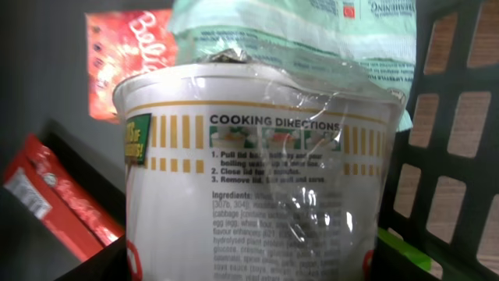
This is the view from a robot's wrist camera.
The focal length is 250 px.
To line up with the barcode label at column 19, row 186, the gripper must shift left.
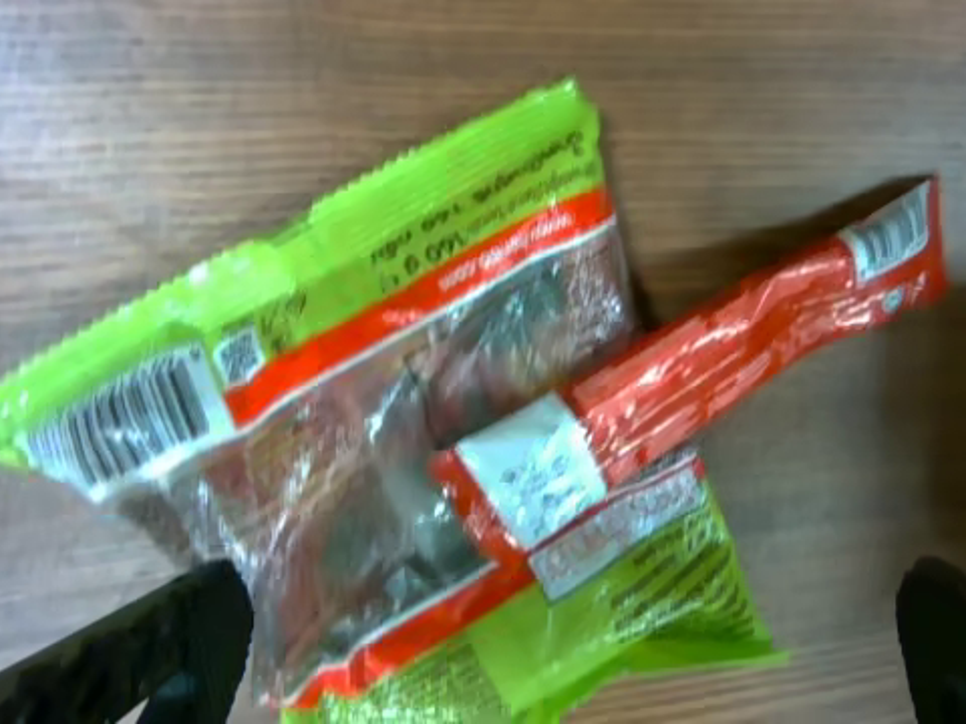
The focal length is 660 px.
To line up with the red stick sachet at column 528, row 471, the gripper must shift left.
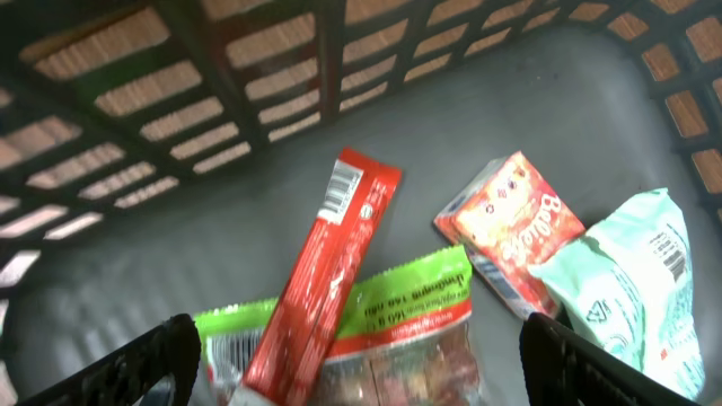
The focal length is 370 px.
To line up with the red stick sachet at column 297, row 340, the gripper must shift left.
